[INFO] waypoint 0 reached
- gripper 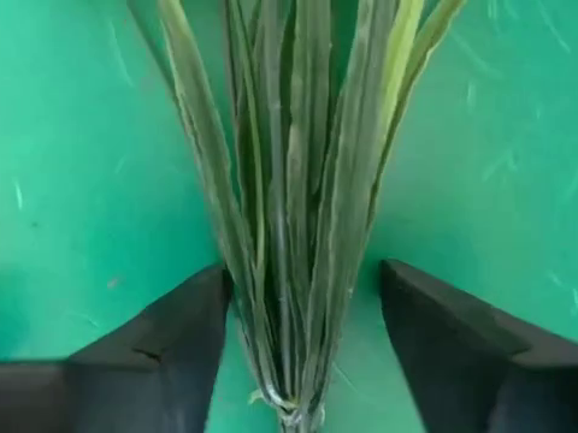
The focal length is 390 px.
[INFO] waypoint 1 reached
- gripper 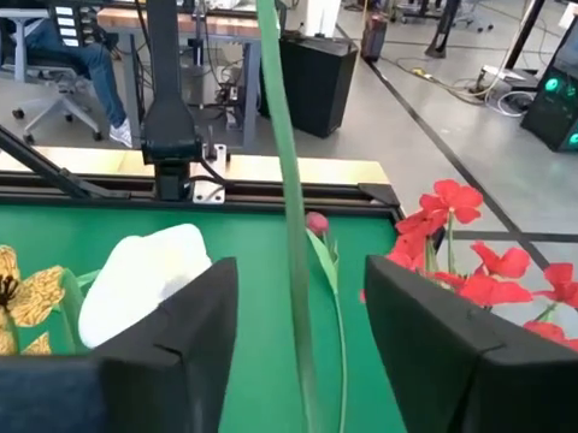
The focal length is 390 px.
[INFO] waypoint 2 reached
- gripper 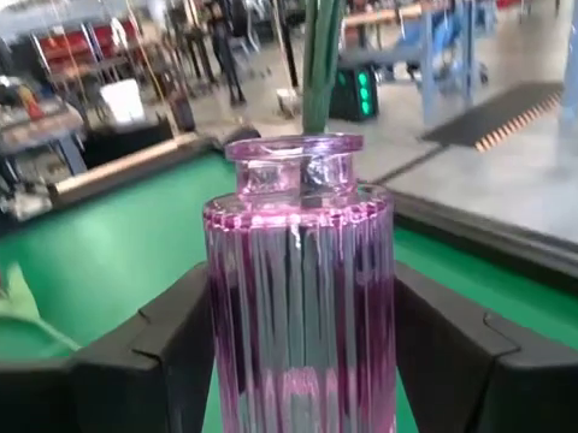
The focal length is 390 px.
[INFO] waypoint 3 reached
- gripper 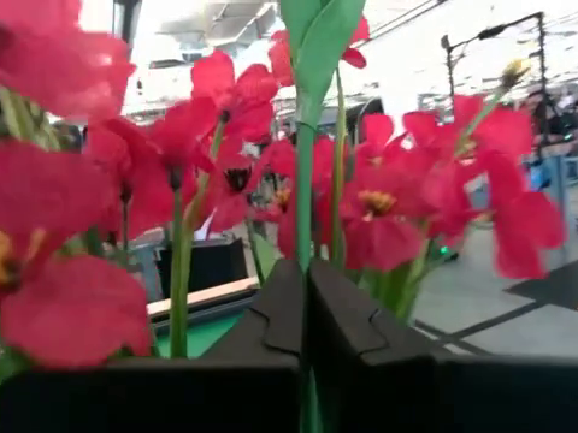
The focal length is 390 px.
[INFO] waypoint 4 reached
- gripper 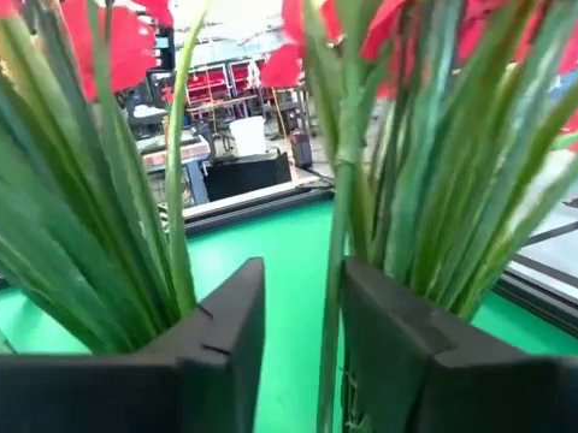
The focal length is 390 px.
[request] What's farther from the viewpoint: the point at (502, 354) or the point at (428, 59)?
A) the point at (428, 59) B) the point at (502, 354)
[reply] A)
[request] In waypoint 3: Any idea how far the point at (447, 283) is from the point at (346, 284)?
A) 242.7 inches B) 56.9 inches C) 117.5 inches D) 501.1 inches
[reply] C)
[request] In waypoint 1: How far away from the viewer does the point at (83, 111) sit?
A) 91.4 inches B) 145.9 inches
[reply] A)
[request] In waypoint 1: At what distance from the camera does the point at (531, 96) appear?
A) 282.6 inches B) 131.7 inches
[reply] B)
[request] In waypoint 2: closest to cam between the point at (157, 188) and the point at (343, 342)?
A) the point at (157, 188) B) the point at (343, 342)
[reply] B)
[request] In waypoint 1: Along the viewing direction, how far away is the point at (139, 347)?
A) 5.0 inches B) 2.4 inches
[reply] B)
